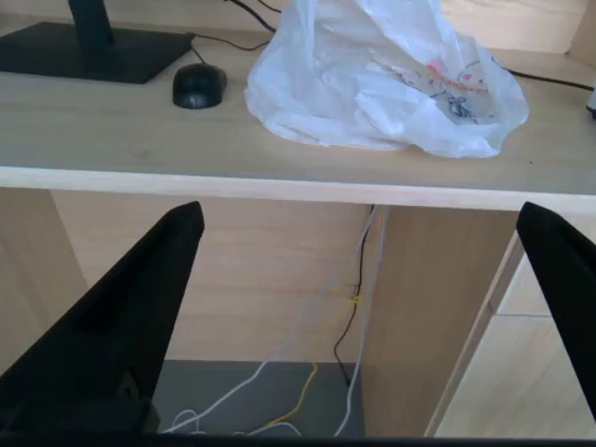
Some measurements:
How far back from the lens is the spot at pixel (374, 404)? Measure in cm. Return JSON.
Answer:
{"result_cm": 95.4}
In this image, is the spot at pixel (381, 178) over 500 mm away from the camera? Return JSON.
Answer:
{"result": false}
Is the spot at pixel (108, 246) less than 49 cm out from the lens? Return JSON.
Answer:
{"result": false}
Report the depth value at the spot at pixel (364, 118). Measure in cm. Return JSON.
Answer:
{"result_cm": 31.3}
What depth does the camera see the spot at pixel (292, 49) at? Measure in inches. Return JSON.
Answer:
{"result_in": 15.7}
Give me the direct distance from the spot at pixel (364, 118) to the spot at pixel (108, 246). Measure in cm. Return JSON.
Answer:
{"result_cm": 84.6}
